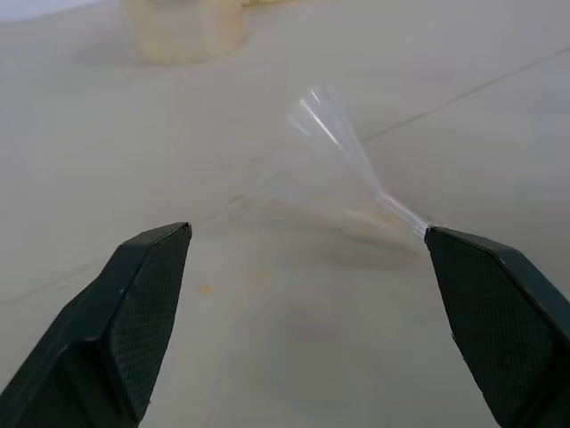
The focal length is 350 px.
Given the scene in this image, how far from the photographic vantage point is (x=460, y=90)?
22.9 cm

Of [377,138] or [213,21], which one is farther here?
[213,21]

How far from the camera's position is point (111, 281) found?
64mm

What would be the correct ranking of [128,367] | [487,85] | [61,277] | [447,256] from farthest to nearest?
[487,85], [61,277], [447,256], [128,367]

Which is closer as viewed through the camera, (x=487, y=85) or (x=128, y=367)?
(x=128, y=367)

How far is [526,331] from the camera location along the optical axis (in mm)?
61

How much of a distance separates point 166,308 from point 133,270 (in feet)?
0.057

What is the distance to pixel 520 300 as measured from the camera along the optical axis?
2.44 inches

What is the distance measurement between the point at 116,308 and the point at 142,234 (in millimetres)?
30

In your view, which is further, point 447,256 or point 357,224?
point 357,224

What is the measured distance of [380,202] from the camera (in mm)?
159

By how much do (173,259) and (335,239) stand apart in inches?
3.13

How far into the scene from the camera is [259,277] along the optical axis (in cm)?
13.5

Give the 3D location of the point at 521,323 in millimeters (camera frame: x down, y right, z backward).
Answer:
(19, 42, -62)

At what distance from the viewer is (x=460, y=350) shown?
81 mm

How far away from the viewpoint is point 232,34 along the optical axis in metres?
0.319

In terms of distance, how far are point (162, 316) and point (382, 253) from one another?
9.2cm

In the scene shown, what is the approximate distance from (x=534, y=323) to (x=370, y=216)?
0.321 feet

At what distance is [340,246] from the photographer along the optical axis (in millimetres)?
146

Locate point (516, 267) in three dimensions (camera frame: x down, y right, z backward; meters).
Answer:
(0.010, 0.045, -0.067)

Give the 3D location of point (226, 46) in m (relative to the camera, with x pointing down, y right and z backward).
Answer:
(-0.150, -0.051, -0.311)

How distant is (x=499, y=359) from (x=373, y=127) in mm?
155

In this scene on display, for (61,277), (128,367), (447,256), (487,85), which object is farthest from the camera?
(487,85)
